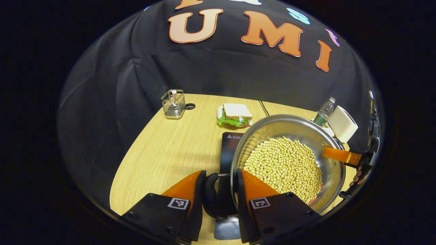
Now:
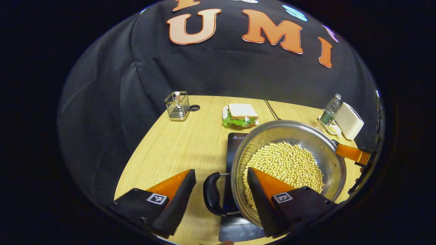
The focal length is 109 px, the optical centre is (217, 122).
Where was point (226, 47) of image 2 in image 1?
[224, 47]
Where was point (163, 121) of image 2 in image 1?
[158, 119]
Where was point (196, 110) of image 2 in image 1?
[191, 109]
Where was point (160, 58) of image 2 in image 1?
[159, 56]
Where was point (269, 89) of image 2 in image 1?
[265, 90]
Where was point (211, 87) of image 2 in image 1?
[207, 87]
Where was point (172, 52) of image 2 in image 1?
[171, 50]
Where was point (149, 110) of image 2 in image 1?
[145, 107]
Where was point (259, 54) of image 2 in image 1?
[256, 56]
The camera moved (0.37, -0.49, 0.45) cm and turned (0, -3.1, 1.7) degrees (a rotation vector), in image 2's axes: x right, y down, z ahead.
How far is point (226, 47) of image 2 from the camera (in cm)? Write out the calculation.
In image 1: (224, 47)
Lens distortion: too large to triangulate
Depth by eye ≈ 43.6 cm
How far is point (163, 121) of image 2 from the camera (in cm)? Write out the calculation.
In image 1: (158, 119)
Lens distortion: too large to triangulate
Depth by eye ≈ 49.5 cm
